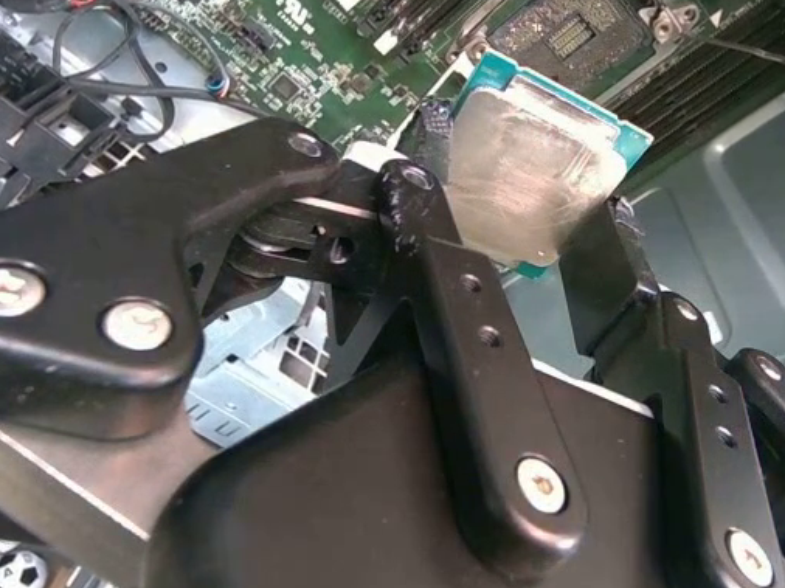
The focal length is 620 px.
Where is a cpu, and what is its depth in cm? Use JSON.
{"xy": [537, 169], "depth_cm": 14.4}
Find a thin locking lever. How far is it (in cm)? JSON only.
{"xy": [760, 51], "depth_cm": 28.7}
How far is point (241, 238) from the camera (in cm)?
10.2
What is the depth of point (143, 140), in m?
0.305
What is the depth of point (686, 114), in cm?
30.6
